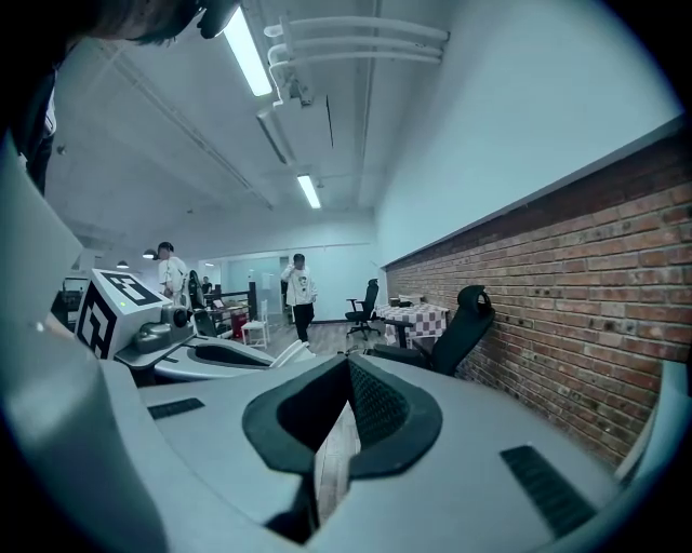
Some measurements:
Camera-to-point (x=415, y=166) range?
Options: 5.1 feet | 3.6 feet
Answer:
5.1 feet
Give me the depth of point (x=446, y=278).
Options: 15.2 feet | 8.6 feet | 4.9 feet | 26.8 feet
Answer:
4.9 feet
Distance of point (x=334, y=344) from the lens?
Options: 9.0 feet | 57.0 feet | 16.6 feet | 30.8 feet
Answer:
9.0 feet
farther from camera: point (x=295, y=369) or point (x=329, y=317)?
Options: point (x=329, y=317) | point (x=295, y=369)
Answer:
point (x=329, y=317)
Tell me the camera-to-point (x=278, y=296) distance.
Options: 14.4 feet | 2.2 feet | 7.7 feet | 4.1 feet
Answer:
14.4 feet
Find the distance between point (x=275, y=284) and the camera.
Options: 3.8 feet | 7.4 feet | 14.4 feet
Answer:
14.4 feet
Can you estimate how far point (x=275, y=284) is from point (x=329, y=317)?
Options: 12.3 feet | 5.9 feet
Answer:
5.9 feet
